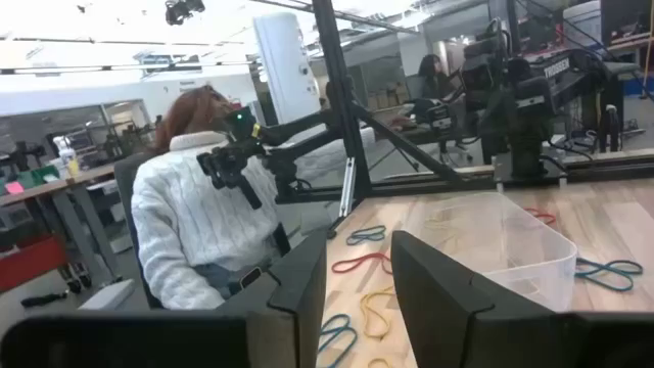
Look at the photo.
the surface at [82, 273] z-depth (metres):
2.70
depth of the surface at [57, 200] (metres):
2.50
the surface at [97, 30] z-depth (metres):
3.79
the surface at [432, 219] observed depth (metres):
0.62
